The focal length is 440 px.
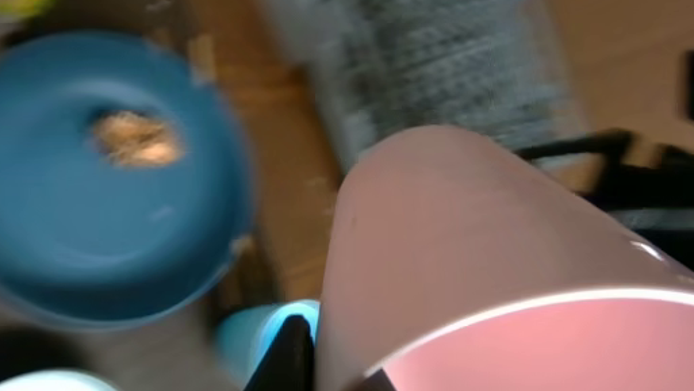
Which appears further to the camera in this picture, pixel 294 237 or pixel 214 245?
pixel 294 237

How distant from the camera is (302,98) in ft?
1.57

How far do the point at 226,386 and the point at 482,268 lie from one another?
1.178 feet

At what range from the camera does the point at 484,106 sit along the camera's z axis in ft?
2.34

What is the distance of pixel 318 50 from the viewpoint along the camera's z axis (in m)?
0.45

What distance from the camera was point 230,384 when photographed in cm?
37.1

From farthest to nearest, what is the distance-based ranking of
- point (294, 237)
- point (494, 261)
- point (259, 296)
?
point (294, 237) → point (259, 296) → point (494, 261)

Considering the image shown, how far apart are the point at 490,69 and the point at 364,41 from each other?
0.37 metres

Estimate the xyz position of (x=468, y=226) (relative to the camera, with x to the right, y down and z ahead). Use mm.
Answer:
(21, 5, 79)

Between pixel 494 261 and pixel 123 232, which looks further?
pixel 123 232

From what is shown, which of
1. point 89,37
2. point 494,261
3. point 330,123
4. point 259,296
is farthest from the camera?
point 330,123

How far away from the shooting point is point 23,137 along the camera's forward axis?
282mm

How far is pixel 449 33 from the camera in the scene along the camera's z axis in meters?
0.67

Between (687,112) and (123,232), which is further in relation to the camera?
(123,232)

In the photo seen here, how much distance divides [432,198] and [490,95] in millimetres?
690

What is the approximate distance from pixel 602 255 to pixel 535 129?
30.85 inches

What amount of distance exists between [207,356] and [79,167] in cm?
18.2

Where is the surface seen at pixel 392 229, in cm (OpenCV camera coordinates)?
(0.9, 0.7, 8.9)

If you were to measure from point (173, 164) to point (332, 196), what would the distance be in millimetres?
184

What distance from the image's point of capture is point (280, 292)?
41.8 centimetres

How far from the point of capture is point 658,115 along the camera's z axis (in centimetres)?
77.4

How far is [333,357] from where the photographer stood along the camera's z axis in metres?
0.07

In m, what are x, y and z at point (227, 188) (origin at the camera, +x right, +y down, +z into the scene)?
(-0.101, -0.006, 0.365)
